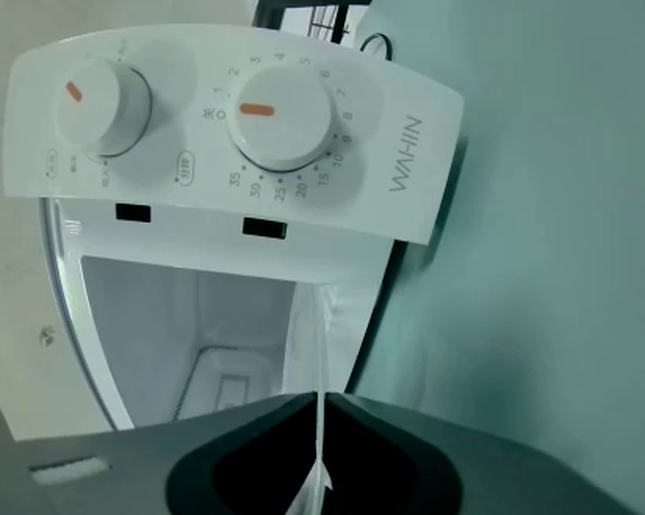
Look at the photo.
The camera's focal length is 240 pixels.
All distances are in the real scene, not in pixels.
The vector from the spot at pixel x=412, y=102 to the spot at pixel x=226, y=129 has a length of 9.5 centimeters.
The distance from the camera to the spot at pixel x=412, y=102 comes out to 11.2 centimeters.
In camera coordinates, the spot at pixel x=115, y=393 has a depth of 15.3 centimeters.
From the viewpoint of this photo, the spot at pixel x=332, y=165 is 9.9 centimeters away.
